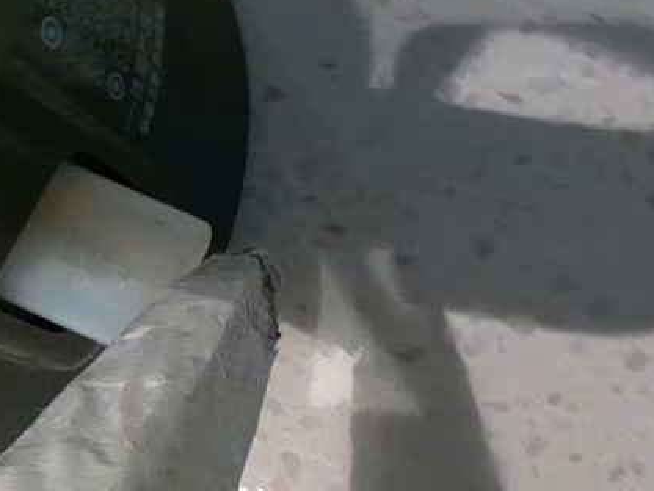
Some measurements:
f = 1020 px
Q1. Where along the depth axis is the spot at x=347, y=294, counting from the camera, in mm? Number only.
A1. 165

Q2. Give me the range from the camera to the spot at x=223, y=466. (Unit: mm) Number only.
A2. 113

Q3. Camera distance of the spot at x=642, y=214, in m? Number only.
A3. 0.152

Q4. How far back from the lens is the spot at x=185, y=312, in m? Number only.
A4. 0.123

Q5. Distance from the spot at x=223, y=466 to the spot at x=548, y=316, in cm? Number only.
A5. 6.0

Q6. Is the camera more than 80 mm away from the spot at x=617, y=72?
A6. yes

